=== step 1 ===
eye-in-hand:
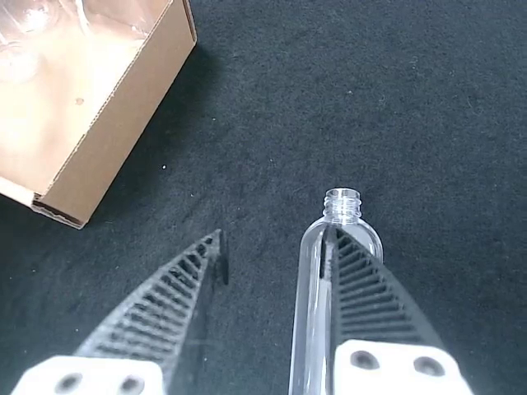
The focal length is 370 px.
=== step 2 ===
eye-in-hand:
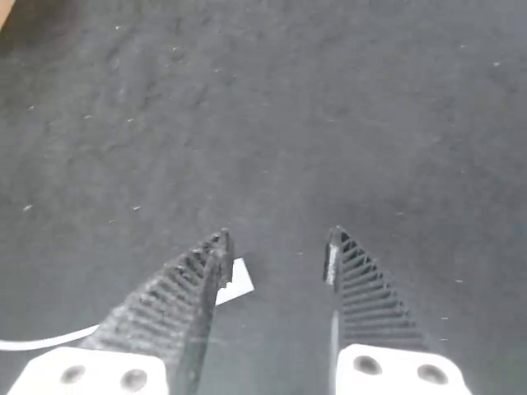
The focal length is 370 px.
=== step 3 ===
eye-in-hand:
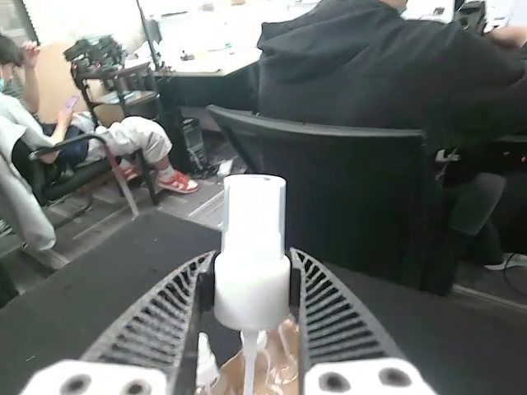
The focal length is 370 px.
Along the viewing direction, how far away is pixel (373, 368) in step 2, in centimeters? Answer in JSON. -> {"estimate_cm": 7.6}
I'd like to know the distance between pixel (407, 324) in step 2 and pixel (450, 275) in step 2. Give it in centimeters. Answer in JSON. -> {"estimate_cm": 13.4}
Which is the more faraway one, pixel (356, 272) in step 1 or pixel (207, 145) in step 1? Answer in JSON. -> {"estimate": "pixel (207, 145) in step 1"}
